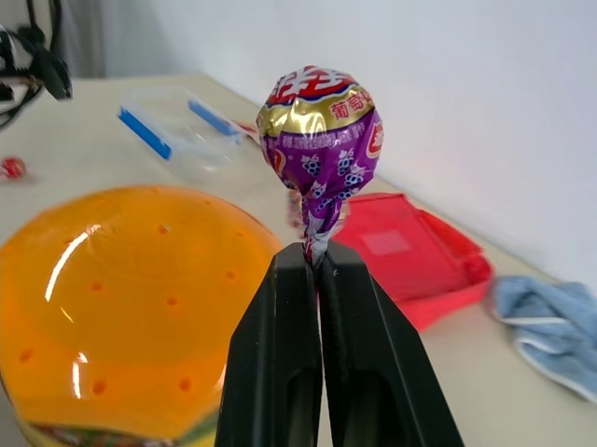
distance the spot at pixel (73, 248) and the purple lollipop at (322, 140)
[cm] Approx. 16.3 cm
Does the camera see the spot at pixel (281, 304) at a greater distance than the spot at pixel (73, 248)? No
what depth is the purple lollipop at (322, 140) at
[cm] Approx. 7.8 cm
